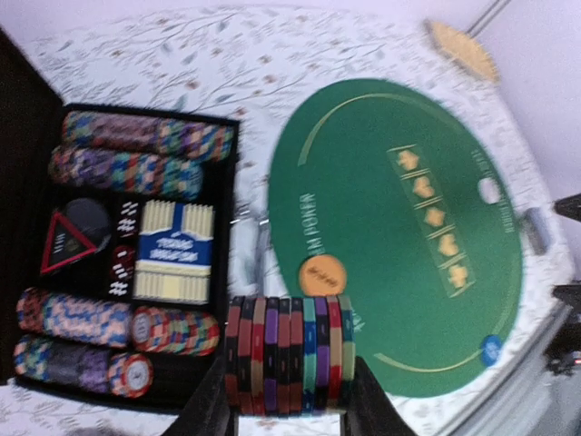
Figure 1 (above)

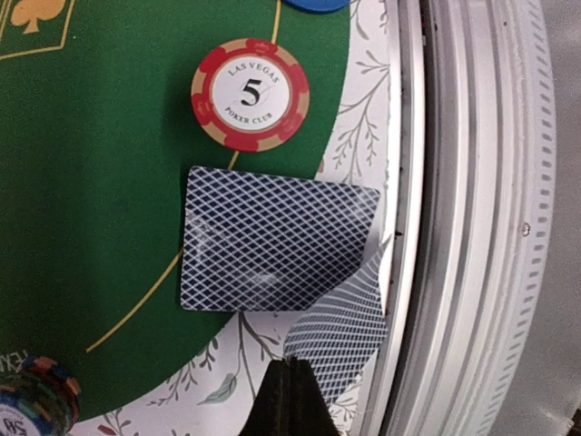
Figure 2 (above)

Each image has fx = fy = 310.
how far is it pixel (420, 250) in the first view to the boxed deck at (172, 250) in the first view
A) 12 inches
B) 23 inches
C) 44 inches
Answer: A
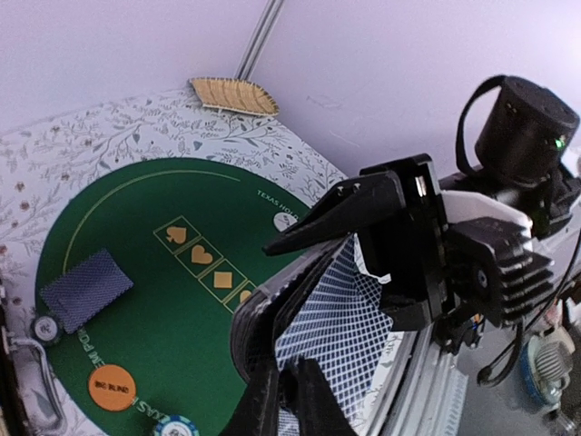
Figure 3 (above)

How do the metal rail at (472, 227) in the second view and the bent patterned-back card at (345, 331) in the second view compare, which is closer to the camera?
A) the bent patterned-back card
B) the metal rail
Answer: A
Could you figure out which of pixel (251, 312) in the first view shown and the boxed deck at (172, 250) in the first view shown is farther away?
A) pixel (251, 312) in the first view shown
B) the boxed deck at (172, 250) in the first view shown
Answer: B
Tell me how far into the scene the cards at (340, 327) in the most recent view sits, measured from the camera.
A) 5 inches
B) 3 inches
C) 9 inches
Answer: A
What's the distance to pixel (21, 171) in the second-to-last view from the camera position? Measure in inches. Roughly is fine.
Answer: 4 inches
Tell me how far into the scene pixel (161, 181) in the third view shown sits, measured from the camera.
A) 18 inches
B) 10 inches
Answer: A
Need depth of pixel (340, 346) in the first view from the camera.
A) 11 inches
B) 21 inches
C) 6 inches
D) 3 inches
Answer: D
